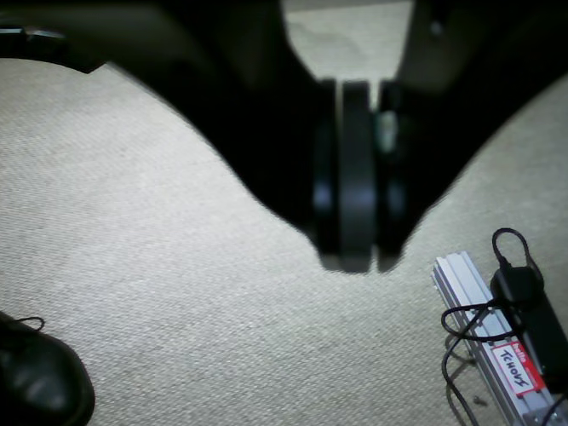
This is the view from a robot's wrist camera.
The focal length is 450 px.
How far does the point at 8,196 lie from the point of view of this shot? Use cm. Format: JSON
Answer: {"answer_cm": 105.7}
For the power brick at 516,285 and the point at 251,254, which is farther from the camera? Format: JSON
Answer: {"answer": "point at 251,254"}
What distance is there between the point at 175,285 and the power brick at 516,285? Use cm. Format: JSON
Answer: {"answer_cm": 60.5}
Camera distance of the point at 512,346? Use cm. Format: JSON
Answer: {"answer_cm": 68.2}
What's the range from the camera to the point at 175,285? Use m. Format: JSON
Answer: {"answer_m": 0.875}
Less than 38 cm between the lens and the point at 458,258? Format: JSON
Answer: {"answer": false}
